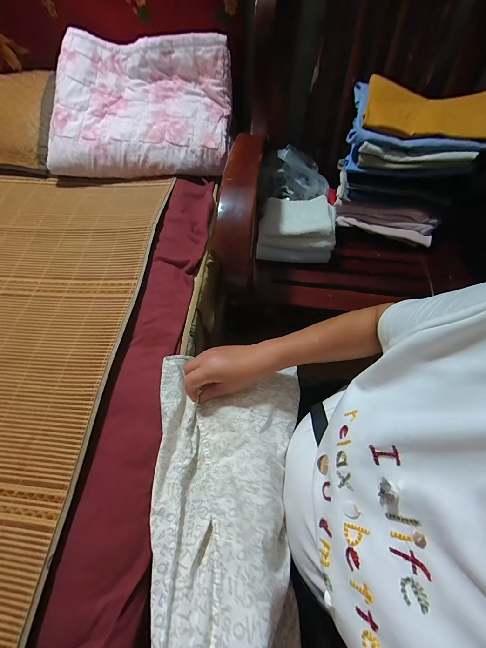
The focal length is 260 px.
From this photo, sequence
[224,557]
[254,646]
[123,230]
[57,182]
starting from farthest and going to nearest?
[57,182] → [123,230] → [224,557] → [254,646]

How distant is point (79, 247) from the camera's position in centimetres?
58.8

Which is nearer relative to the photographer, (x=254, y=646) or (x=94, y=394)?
(x=254, y=646)

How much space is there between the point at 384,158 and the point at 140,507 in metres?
0.844

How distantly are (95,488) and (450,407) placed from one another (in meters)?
0.435

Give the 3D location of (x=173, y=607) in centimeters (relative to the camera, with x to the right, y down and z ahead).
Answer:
(-7.6, 31.2, 29.0)

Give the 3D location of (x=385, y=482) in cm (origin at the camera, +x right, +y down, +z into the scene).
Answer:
(12.3, 13.7, 22.8)

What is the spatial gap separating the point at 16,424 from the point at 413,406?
21.52 inches

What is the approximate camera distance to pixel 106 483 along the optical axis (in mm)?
373

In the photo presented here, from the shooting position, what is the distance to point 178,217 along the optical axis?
0.612 meters

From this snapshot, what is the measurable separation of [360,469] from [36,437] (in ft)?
1.487

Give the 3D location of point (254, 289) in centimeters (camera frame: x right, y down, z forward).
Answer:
(2.8, -8.6, 65.1)

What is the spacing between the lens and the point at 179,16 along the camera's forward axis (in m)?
0.643

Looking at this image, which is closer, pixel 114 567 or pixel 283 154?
pixel 114 567

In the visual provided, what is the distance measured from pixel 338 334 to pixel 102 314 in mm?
426

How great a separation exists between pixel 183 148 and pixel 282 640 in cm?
89.7

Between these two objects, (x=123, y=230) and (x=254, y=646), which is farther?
(x=123, y=230)

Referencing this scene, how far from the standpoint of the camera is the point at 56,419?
0.410m

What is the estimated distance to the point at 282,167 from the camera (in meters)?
0.797

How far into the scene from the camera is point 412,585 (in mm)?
197

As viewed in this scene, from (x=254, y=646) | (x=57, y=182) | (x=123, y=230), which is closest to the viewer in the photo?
(x=254, y=646)

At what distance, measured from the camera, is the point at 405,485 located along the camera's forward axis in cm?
22.1

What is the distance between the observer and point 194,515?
360 mm
